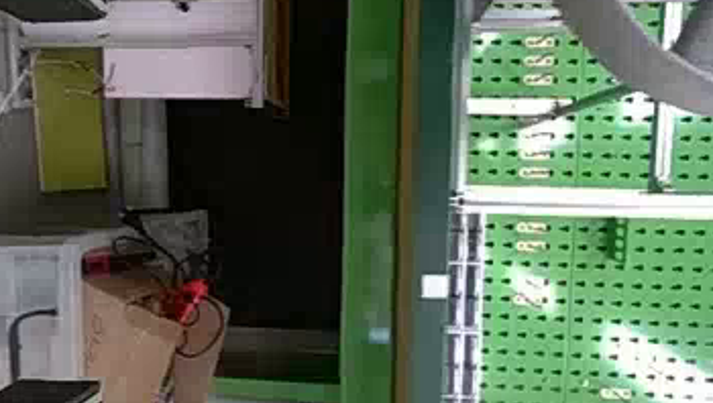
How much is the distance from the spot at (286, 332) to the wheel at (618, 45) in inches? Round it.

It's about 47 inches.

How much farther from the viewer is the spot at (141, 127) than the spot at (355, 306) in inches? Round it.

by 25 inches

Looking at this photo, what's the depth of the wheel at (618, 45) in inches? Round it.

I'd estimate 11 inches.

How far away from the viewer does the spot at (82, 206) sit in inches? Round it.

That's 42 inches.

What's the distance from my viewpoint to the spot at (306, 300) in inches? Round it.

Close to 51 inches.

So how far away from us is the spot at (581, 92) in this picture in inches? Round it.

Maybe 47 inches.

